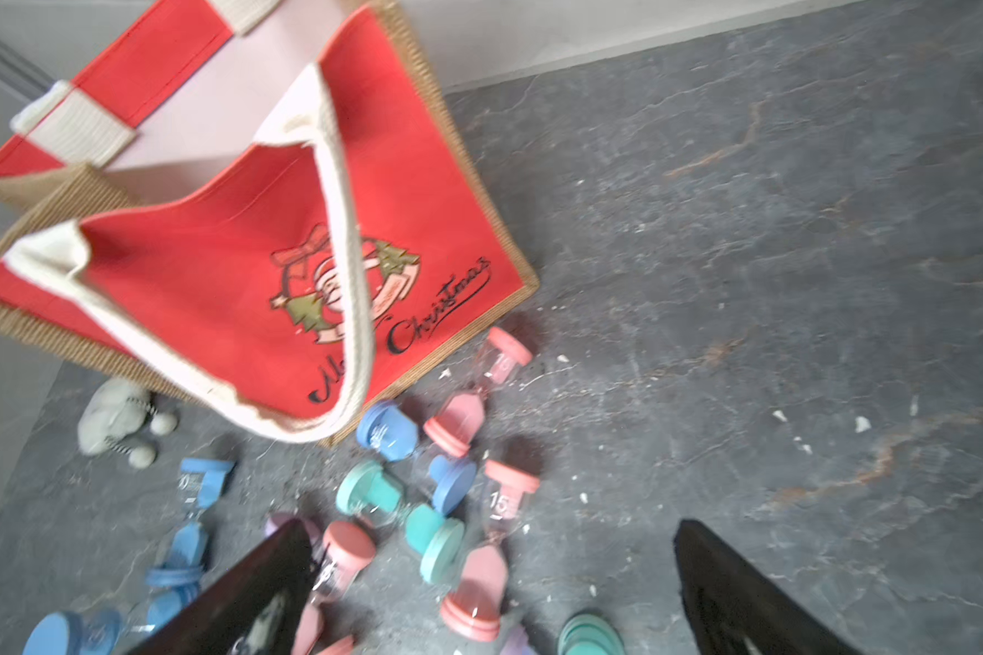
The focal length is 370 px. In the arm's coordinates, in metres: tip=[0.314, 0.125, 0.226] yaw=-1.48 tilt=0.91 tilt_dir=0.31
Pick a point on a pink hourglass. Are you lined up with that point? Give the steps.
Pink hourglass: pixel (477, 584)
Going straight down, the gripper lands at: (579, 511)
Error right in the image ≈ -0.073 m
Error up in the image ≈ -0.045 m
Image right, in the arm's axes = (cos(yaw), sin(yaw)) = (cos(-1.48), sin(-1.48)) = (0.091, -0.996)
Image up, in the arm's axes = (-sin(yaw), cos(yaw)) = (0.996, 0.091)
Move = error right × image right + error up × image up = -0.073 × (0.091, -0.996) + (-0.045) × (0.996, 0.091) = (-0.051, 0.069) m
Target = tip + move = (0.314, 0.125) + (-0.051, 0.069) = (0.263, 0.194) m
Distance to move = √((-0.051)² + 0.069²) = 0.086 m
Lined up (within 0.02 m)? 0.086 ≥ 0.02, so no
